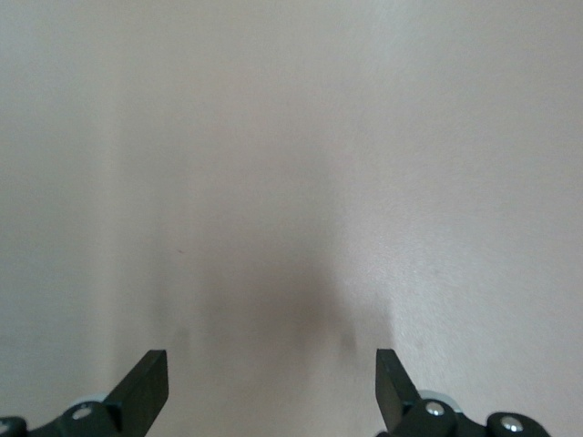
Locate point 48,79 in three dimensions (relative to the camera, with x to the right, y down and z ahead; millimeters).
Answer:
(-156, -91, 222)

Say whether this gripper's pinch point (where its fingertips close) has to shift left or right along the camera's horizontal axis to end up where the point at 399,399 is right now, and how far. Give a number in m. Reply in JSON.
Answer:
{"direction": "right", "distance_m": 0.044}

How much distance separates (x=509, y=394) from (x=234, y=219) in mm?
163

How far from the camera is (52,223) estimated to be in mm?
208

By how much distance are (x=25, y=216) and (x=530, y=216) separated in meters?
0.284

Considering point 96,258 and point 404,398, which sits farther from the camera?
point 96,258

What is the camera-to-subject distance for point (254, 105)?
0.204 m

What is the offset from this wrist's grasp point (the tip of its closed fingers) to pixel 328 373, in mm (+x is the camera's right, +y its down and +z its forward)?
(28, 15, 15)

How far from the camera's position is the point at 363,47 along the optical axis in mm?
201

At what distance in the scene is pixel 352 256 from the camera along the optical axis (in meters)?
0.186

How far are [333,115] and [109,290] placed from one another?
16.0 centimetres

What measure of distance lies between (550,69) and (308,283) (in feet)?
0.567

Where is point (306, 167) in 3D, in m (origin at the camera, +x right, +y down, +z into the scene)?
(0.007, -0.031, 0.195)

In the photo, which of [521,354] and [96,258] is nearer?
[521,354]

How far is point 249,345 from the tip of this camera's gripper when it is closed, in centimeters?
2.5

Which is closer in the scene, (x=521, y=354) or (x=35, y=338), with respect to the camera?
(x=521, y=354)

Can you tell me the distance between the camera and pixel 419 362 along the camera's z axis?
17.5 cm

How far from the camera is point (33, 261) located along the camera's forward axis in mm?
205

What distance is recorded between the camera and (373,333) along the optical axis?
17.9 cm

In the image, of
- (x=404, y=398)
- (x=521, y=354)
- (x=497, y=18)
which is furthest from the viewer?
(x=497, y=18)

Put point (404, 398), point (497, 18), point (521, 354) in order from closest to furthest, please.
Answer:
point (404, 398), point (521, 354), point (497, 18)

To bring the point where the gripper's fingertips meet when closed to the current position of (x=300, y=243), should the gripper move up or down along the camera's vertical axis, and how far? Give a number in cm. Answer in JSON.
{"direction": "up", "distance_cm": 5.1}

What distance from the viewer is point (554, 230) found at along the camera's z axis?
0.176 m

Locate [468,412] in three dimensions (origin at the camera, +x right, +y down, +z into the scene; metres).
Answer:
(0.084, 0.092, 0.169)

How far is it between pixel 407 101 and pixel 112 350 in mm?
213

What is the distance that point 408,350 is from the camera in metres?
0.176

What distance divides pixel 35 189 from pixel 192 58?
0.124 metres
